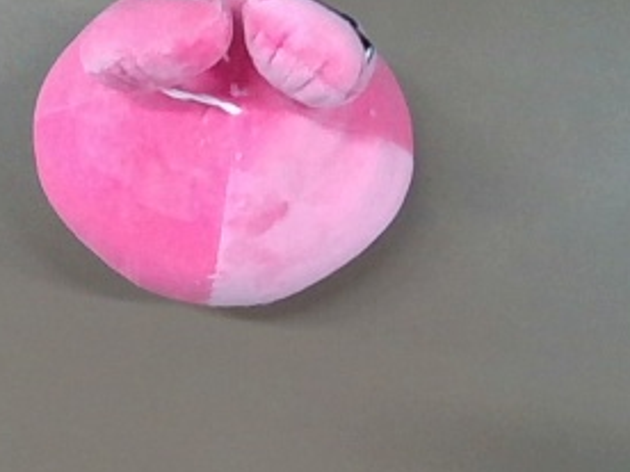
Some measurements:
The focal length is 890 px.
- the toy at (x=222, y=140) width (real) (m): 0.17
